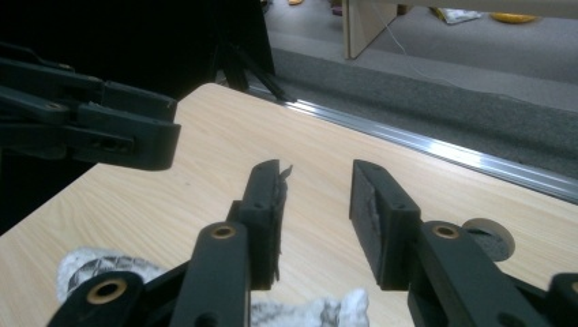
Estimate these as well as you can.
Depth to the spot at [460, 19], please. 69.3 inches
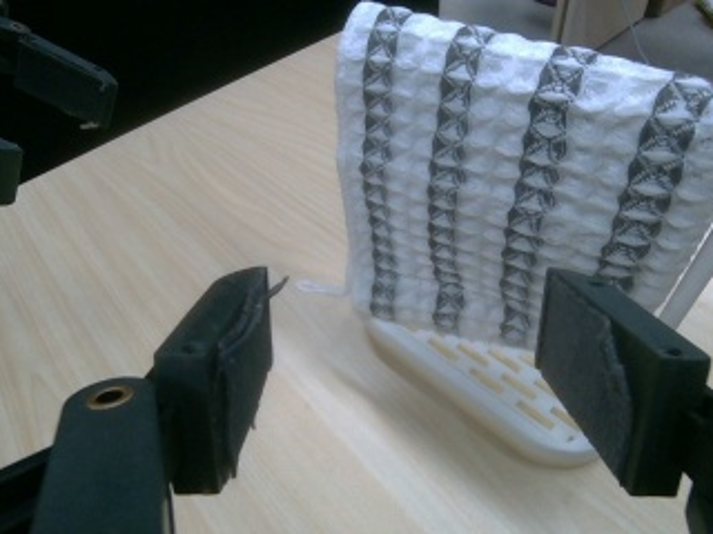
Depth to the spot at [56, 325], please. 14.1 inches
